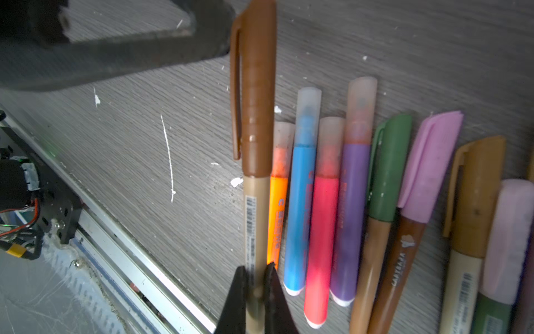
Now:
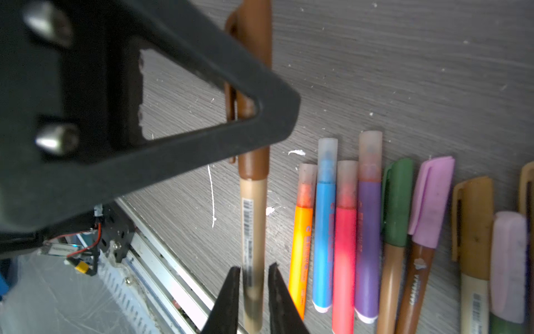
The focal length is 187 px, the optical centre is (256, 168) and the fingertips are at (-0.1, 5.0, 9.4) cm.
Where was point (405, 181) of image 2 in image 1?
[400, 143]
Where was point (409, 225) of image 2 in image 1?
[400, 196]
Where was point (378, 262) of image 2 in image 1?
[359, 239]
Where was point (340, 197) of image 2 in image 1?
[320, 163]
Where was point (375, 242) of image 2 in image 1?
[358, 216]
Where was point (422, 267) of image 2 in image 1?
[409, 245]
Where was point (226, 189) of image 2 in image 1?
[186, 156]
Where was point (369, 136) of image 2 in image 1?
[361, 85]
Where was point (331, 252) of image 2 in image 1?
[306, 228]
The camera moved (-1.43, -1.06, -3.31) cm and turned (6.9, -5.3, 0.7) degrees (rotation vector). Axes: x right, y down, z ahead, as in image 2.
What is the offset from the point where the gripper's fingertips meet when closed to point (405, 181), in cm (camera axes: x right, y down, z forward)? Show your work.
In image 1: (400, 143)
Lens distortion: small
With the camera's turn undone = (400, 143) rotated by (-6.9, 5.3, -0.7) degrees = (428, 163)
Parallax in x = 428 - 405 = 23 px
Pixels from centre = 428 - 256 = 172 px
Depth = (focal length * move right - pixels from centre * move ahead) / parallax = (187 * (-1.43) - 172 * (-3.31)) / 23 = (-267.41 - (-569.32)) / 23 = 301.91 / 23 = 13.1 cm
Right of the camera = (x - centre x) * depth / focal length = (405 - 256) * 13.1 / 187 = 10.4 cm
Down from the camera = (y - centre y) * depth / focal length = (181 - 168) * 13.1 / 187 = 0.9 cm
From the fingertips = (right, down, depth) - fingertips = (10.4, 0.9, 13.1) - (-0.1, 5.0, 9.4) = (10.5, -4.1, 3.7) cm
Between the fingers? no
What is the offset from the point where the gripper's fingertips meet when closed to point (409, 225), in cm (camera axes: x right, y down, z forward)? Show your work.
In image 1: (400, 196)
Lens distortion: small
With the camera's turn undone = (400, 196) rotated by (-6.9, 5.3, -0.7) degrees = (435, 221)
Parallax in x = 435 - 409 = 26 px
Pixels from centre = 435 - 256 = 179 px
Depth = (focal length * move right - pixels from centre * move ahead) / parallax = (187 * (-1.43) - 179 * (-3.31)) / 26 = (-267.41 - (-592.49)) / 26 = 325.08 / 26 = 12.5 cm
Right of the camera: about 10.3 cm
Down from the camera: about 3.6 cm
From the fingertips = (right, down, depth) - fingertips = (10.3, 3.6, 12.5) - (-0.1, 5.0, 9.4) = (10.4, -1.4, 3.1) cm
Between the fingers? no
